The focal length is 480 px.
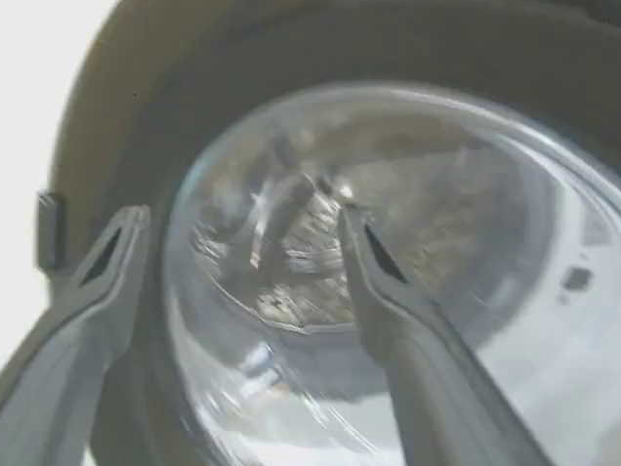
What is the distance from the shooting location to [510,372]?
490 millimetres

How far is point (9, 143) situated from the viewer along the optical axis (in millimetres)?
321

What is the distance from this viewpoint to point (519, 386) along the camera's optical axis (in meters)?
0.495

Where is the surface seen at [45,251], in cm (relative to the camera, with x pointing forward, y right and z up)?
(32.7, -19.2, -1.4)

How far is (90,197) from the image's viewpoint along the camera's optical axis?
0.328 m

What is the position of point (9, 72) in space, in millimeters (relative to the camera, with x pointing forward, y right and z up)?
(301, -209, 111)

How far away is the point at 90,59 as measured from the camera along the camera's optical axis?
0.979 ft

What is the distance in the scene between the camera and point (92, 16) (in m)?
0.293

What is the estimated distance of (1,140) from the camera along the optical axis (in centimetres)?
31.9

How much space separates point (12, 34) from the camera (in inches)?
11.45

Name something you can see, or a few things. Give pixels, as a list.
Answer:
- door (473, 320)
